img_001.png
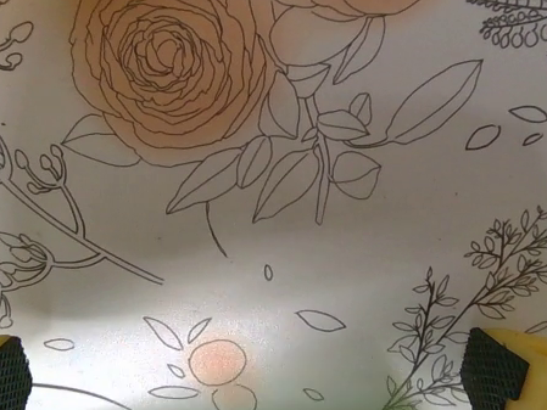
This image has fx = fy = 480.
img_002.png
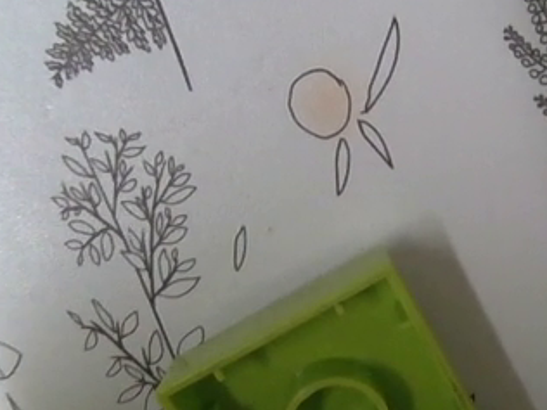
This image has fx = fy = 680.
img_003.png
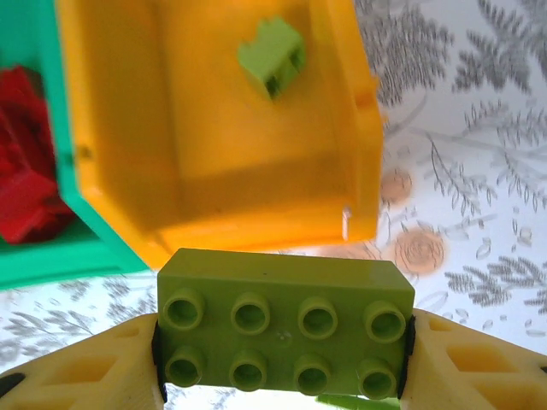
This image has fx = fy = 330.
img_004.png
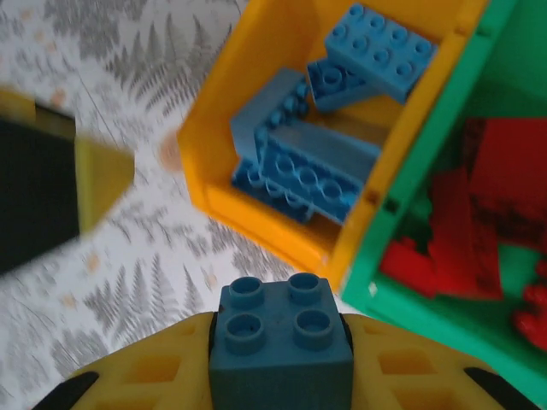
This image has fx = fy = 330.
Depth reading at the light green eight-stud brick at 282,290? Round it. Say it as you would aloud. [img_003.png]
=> three inches
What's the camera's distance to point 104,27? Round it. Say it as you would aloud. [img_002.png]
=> three inches
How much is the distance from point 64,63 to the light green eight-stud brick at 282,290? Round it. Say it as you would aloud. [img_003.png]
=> five inches
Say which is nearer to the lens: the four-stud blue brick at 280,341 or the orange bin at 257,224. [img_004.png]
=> the four-stud blue brick
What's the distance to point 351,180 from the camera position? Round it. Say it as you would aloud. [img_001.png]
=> four inches
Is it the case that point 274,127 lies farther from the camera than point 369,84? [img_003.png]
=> yes
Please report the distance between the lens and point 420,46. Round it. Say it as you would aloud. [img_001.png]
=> three inches
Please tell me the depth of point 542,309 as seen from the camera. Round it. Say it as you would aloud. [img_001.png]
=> four inches
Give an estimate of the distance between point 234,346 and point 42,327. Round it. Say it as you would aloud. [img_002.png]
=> one inch
